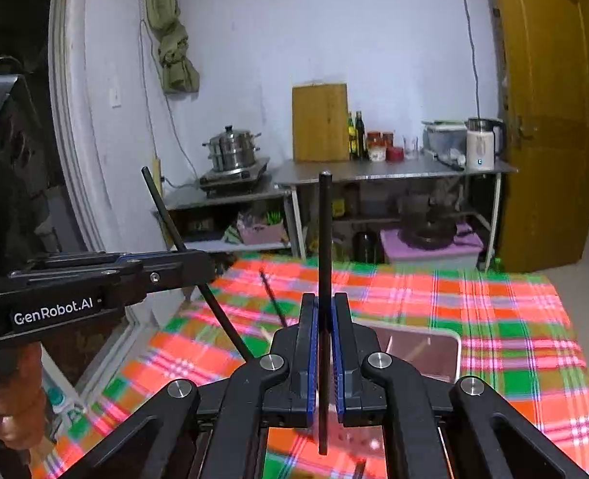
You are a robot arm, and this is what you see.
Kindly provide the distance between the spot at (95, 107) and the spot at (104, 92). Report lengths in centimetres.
approx. 9 cm

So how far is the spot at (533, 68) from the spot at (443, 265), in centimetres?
approx. 119 cm

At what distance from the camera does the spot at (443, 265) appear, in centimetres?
approx. 137 cm

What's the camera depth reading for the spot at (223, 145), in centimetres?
approx. 142 cm

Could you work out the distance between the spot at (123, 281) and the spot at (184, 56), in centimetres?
approx. 187 cm

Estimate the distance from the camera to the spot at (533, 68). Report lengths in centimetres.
approx. 96 cm

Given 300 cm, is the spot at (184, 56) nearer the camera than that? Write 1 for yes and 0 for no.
1

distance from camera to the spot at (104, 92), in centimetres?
approx. 103 cm

